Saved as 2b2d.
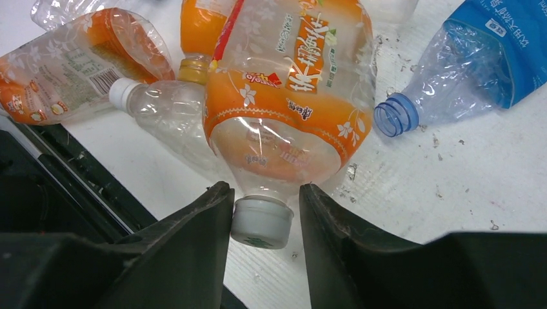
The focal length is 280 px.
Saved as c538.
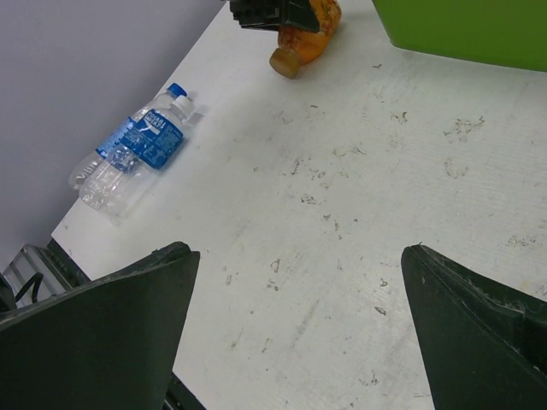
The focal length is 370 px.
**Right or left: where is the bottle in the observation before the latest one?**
Right.

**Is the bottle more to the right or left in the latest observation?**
Left.

